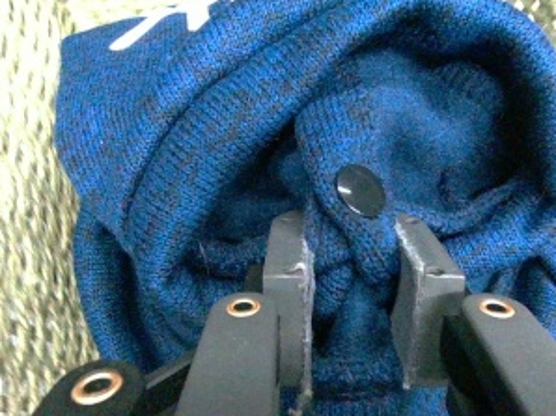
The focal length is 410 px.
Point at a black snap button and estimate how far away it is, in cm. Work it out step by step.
Pixel: (361, 191)
Edge pixels: (340, 170), (381, 211)
Size in the image = √((381 - 340)² + (211 - 170)²) = 58 px
Real size ≈ 1.2 cm
Distance = focal length × real size / size in the image = 410 × 1.2 / 58 = 8.5 cm
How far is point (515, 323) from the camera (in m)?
0.066
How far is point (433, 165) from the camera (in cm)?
10.0
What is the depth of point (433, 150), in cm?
9.9
